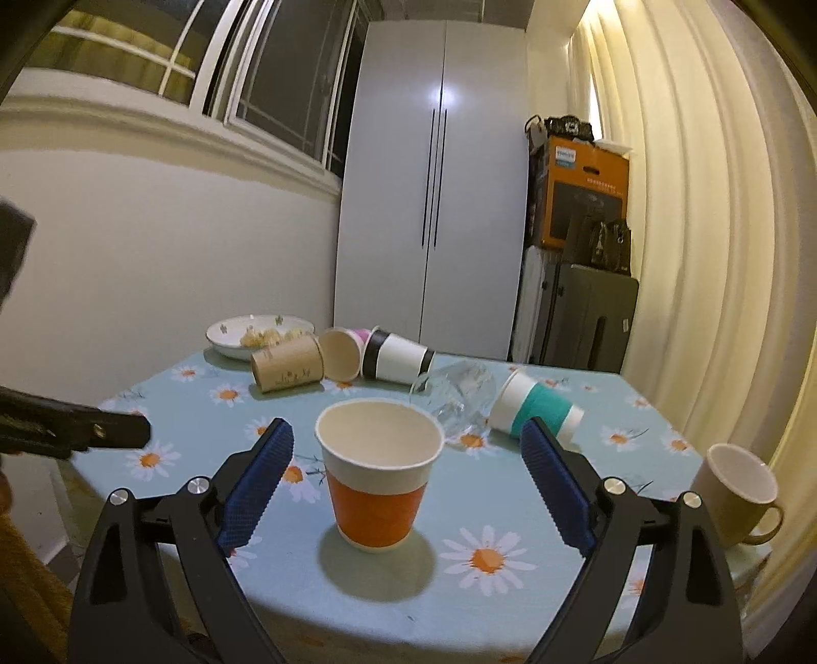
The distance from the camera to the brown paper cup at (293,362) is 15.0 in.
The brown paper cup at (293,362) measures 2.3 in across.
